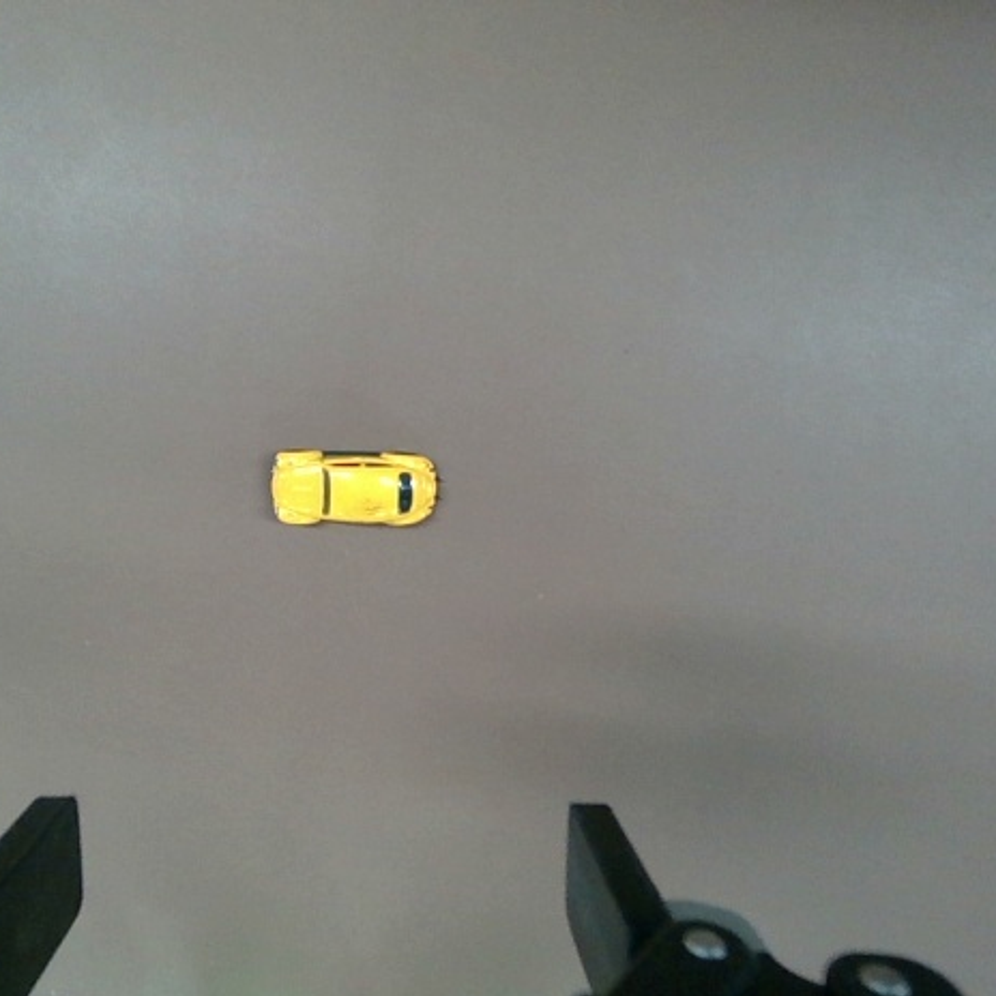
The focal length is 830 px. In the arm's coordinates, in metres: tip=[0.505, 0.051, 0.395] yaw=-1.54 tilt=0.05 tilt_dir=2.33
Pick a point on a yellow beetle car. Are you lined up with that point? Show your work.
Yellow beetle car: at (383, 488)
Going straight down, the gripper lands at: (383, 526)
Gap right in the picture ~ 0.000 m
Gap up in the picture ~ 0.025 m
Picture right, in the arm's axes = (cos(yaw), sin(yaw)) = (cos(-1.54), sin(-1.54)) = (0.031, -1.000)
Picture up, in the arm's axes = (-sin(yaw), cos(yaw)) = (1.000, 0.031)
Move = gap right * picture right + gap up * picture up = 0.000 * (0.031, -1.000) + 0.025 * (1.000, 0.031) = (0.025, 0.001) m
New position = tip + move = (0.505, 0.051) + (0.025, 0.001) = (0.530, 0.052) m
Distance to move = sqrt(0.025**2 + 0.001**2) = 0.025 m
Lined up (within 0.02 m)? 0.025 >= 0.02, so no
